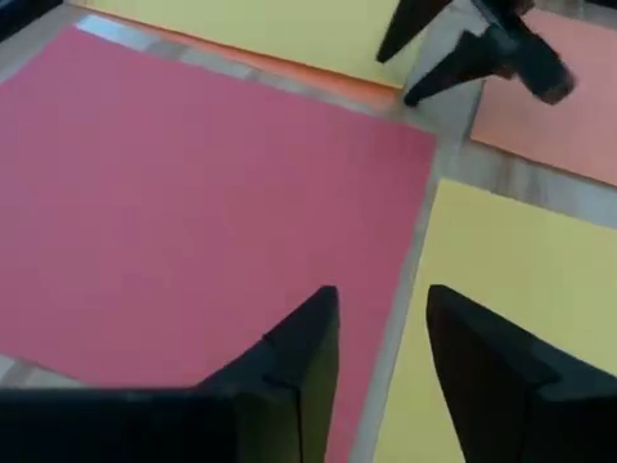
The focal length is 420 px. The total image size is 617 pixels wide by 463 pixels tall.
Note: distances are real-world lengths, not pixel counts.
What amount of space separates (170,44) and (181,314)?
243 millimetres

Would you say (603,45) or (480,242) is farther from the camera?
(603,45)

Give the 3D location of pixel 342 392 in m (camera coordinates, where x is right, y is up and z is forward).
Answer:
(0.017, -0.078, 0.198)

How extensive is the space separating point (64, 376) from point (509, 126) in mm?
324

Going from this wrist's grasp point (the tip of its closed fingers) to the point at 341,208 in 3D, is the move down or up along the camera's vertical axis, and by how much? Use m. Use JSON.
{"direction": "up", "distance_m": 0.034}

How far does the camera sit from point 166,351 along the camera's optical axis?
0.692 ft

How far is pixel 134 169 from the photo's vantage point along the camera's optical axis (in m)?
0.278

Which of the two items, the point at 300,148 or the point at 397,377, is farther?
the point at 300,148

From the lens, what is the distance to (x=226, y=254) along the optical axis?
9.54 inches

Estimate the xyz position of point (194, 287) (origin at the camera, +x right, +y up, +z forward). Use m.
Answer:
(-0.060, -0.030, 0.231)

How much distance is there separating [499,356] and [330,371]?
0.033 meters

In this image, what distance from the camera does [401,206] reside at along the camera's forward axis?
0.262 metres

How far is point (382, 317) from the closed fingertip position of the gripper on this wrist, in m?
0.117

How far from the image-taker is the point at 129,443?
0.120 ft

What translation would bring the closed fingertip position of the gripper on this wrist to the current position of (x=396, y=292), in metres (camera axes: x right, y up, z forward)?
(0.028, -0.014, 0.120)

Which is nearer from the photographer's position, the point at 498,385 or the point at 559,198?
the point at 498,385

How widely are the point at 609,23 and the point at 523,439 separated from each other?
0.508 meters

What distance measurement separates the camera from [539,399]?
5.3 centimetres

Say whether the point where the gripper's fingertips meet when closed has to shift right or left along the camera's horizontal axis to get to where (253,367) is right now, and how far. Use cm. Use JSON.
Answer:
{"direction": "left", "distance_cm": 2.9}

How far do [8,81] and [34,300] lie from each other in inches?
7.51

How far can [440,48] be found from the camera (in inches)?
14.30

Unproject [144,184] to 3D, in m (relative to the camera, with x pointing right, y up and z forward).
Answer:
(-0.101, 0.029, 0.271)

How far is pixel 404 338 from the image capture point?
21.3 centimetres

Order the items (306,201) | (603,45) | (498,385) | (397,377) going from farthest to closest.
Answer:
(603,45) → (306,201) → (397,377) → (498,385)

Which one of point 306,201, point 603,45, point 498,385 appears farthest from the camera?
point 603,45

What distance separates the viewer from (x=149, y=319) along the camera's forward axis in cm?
22.1

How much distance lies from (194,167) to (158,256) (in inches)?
2.66
